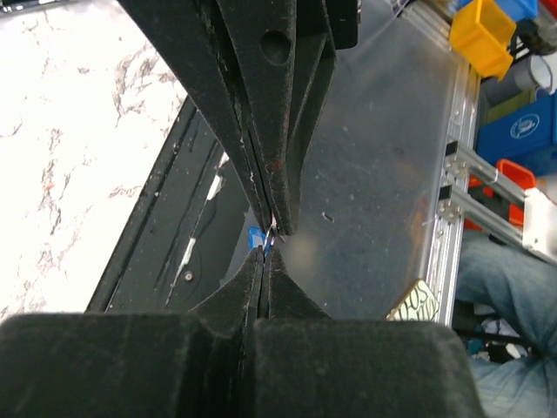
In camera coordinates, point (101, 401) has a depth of 29 mm.
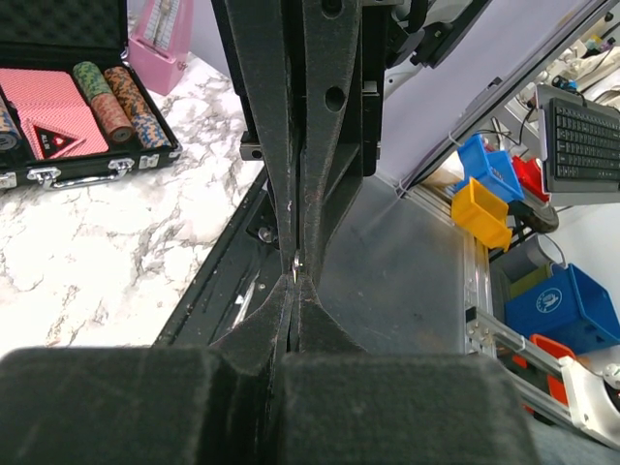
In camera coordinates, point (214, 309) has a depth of 533 mm.
